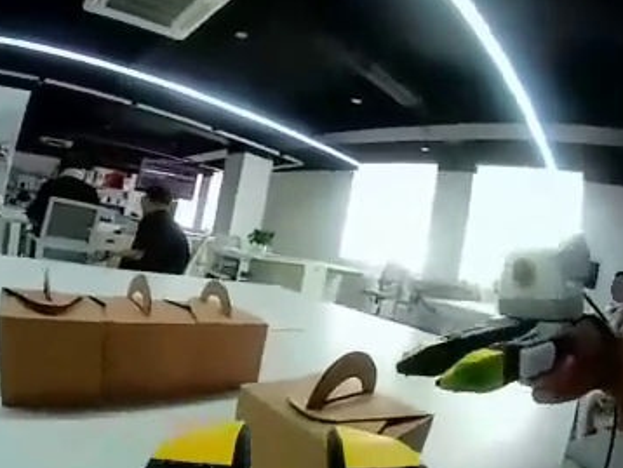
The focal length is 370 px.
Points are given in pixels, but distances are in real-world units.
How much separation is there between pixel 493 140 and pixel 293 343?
163.40 inches

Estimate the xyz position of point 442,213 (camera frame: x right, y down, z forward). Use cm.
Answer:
(174.3, -29.1, 465.6)

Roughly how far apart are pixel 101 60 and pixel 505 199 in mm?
4810

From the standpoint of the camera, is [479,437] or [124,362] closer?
[124,362]

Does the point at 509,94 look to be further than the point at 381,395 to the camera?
Yes

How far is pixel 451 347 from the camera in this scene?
10.54 inches

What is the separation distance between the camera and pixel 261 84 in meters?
3.776

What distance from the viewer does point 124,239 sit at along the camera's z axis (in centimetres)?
273.5

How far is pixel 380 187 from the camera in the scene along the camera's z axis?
5.375 meters

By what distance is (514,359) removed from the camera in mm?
216

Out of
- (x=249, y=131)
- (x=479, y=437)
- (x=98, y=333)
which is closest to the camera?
(x=98, y=333)

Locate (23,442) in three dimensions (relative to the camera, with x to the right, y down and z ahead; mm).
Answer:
(-202, 146, 168)

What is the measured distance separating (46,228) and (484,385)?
2716mm

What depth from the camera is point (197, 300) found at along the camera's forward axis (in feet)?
1.365

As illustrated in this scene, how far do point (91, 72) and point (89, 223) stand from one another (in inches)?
97.56

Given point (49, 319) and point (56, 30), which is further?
point (56, 30)

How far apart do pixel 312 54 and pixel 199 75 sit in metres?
1.341

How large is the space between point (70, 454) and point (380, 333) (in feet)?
2.583

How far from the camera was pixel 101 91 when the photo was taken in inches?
159.64

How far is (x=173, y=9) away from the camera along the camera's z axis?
6.821ft

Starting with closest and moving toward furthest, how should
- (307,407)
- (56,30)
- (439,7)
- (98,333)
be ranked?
(307,407)
(98,333)
(439,7)
(56,30)

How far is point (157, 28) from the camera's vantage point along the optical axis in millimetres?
2316

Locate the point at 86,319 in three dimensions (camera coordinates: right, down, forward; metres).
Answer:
(-0.186, 0.069, 0.257)
